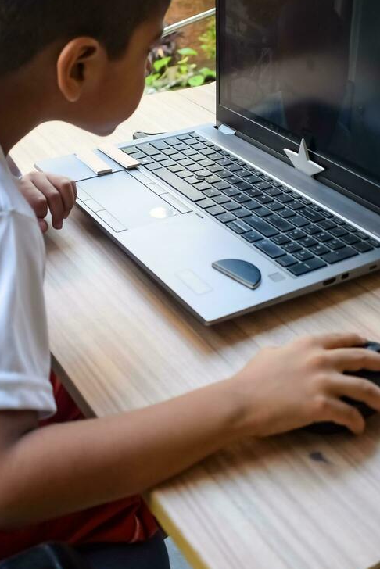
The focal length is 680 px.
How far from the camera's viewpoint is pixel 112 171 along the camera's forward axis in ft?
3.28

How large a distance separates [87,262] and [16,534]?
0.32 metres

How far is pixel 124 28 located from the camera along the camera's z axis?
658 mm

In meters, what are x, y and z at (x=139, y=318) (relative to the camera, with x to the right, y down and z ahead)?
(-0.05, 0.04, 0.74)

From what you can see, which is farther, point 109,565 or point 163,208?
point 163,208

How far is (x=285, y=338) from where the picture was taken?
0.71m

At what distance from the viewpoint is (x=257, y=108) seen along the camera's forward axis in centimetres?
105

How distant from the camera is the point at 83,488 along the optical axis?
535mm

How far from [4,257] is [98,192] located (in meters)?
0.41

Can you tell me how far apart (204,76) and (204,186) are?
2.47 meters

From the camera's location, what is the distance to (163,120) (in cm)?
123

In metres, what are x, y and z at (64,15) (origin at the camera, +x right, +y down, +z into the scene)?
(-0.11, -0.24, 0.61)

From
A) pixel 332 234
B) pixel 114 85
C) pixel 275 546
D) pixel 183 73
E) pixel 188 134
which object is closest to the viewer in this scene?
pixel 275 546

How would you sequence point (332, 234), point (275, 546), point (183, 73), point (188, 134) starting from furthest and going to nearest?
point (183, 73) > point (188, 134) > point (332, 234) > point (275, 546)

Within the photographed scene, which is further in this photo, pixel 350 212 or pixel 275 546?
pixel 350 212

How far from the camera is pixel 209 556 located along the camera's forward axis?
1.60 feet

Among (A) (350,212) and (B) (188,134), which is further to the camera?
(B) (188,134)

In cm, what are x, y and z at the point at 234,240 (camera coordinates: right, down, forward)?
(5, -5, 83)

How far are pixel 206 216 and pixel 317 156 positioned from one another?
0.19m

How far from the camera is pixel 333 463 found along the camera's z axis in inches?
22.4

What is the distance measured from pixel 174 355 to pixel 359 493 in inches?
9.0

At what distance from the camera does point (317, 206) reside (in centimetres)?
90

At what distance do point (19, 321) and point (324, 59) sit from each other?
569mm
